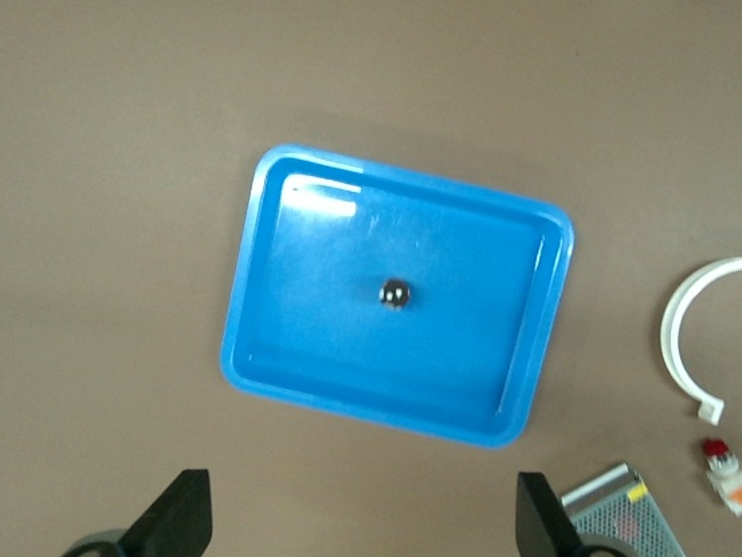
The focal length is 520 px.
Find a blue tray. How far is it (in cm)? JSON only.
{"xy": [321, 337], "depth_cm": 57.5}
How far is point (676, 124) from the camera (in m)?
0.54
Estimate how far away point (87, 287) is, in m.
0.57
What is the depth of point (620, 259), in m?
0.56
